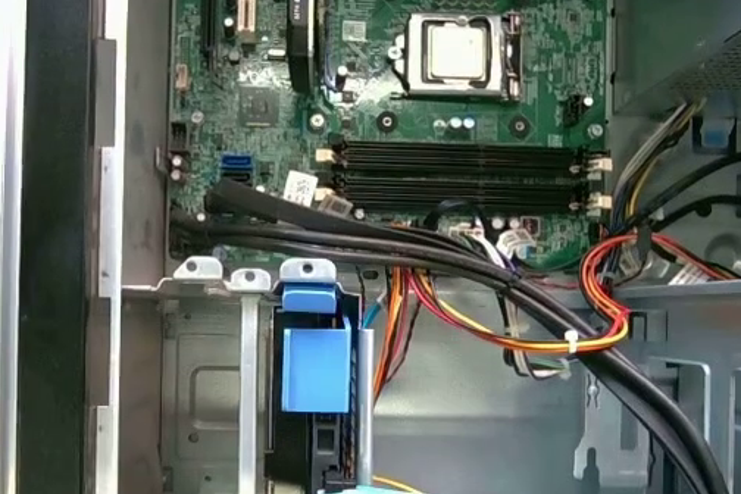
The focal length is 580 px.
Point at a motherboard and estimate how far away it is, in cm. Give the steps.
Location: (368, 86)
Edge pixels: (171, 99), (606, 112)
Size in the image = √((606 - 171)² + (112 - 99)²) = 435 px
True size ≈ 24.6 cm
Depth = focal length · true size / size in the image = 580 · 24.6 / 435 = 32.8 cm
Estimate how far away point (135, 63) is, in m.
0.261
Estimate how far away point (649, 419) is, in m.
0.230
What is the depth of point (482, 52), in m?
0.321
